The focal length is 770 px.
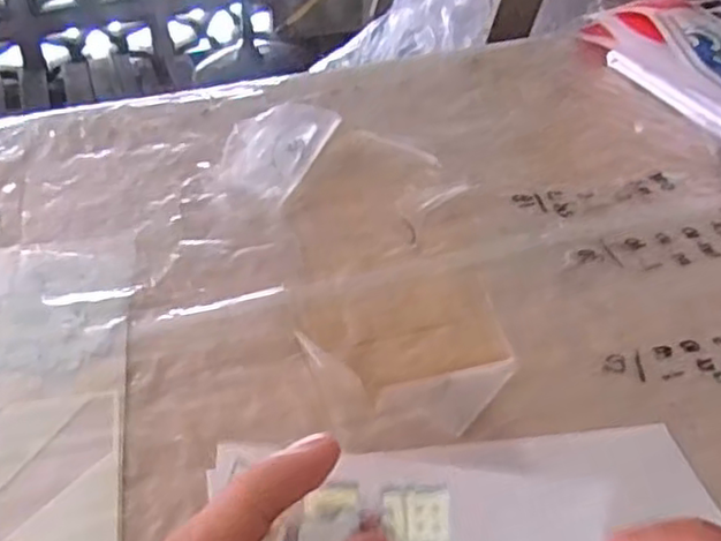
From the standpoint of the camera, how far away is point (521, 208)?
529 millimetres

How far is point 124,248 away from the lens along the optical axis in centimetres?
48.5

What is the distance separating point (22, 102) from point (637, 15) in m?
2.098

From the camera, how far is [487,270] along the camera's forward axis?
483 millimetres

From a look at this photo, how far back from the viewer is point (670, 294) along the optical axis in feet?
1.557

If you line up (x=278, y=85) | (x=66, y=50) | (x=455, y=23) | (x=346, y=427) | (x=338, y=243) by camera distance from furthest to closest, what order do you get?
(x=66, y=50)
(x=455, y=23)
(x=278, y=85)
(x=338, y=243)
(x=346, y=427)

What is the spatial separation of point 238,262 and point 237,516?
313 millimetres

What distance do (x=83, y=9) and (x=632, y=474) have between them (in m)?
2.469

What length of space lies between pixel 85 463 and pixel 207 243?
17.4 cm

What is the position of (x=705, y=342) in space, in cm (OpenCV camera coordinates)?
(19.0, 4.0, 44.5)

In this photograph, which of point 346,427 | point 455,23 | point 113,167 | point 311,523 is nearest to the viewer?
point 311,523

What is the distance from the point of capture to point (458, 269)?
48.2 centimetres

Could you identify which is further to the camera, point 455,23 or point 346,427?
point 455,23

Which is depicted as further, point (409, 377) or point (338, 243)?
point (338, 243)

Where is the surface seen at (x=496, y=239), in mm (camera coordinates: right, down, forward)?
(86, -19, 503)

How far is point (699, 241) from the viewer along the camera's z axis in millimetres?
511

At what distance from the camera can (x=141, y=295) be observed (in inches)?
17.68

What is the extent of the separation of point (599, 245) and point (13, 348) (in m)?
0.359

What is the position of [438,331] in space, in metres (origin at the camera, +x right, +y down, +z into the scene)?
(0.043, 0.035, 0.441)

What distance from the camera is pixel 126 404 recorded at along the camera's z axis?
386mm

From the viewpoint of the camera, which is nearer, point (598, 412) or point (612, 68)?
point (598, 412)

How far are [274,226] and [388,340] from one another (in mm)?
125

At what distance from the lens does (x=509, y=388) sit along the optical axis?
1.337 feet
